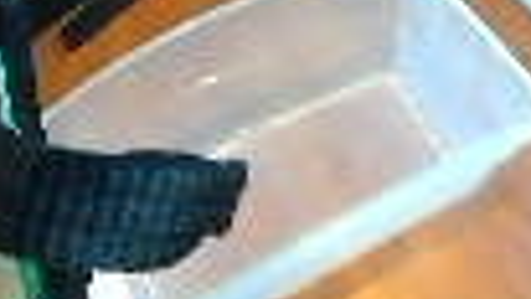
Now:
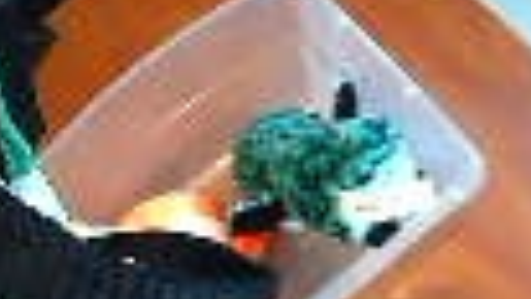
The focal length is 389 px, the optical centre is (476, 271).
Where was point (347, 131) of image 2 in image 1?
moved
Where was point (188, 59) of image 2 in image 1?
out of view
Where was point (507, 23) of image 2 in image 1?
out of view
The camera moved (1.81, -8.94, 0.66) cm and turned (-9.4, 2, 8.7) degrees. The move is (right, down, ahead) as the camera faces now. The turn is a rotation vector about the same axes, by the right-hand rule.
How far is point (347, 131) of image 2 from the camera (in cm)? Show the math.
In image 1: it moved, so can't triangulate
Estimated depth: about 19.3 cm
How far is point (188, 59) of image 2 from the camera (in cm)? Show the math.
In image 1: out of view, so can't triangulate
Estimated depth: about 19.5 cm
